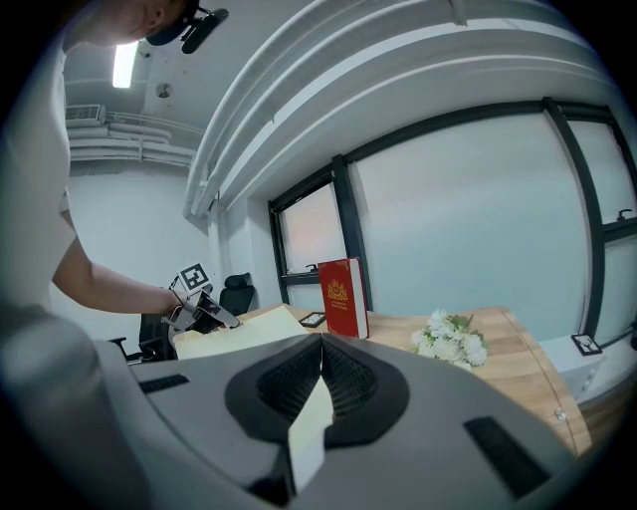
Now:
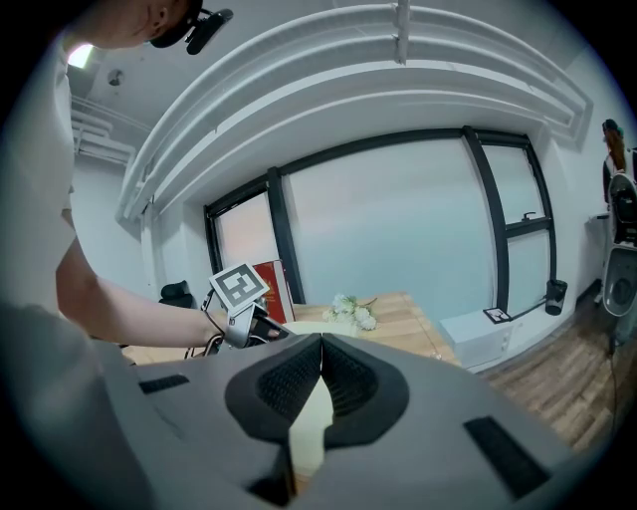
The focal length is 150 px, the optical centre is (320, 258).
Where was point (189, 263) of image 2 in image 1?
[254, 257]
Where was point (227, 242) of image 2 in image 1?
[291, 237]
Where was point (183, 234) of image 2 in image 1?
[248, 229]
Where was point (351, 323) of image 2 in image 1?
[454, 354]
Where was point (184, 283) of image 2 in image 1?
[247, 275]
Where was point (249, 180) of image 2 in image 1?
[313, 171]
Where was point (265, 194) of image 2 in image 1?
[330, 185]
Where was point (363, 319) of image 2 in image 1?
[473, 351]
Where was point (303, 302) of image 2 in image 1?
[370, 309]
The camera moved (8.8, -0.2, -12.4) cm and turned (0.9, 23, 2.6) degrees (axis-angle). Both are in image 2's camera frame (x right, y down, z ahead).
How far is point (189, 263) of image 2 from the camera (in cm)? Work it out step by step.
Match in image 1: (254, 257)
Lens distortion: too large to triangulate
Depth by eye ≈ 115.0 cm
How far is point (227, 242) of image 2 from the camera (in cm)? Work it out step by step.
Match in image 1: (291, 237)
Lens distortion: too large to triangulate
Depth by eye ≈ 139.5 cm
